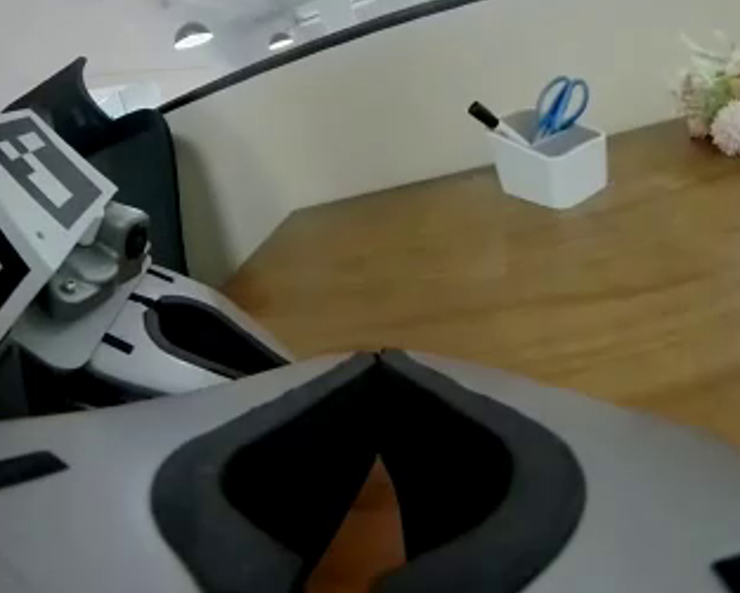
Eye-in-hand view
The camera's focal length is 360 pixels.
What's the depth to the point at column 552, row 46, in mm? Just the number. 406
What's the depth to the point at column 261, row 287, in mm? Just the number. 429
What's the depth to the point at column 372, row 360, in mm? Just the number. 111
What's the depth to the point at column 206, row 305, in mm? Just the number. 192
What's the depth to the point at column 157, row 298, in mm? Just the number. 168
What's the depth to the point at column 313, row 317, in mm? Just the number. 341
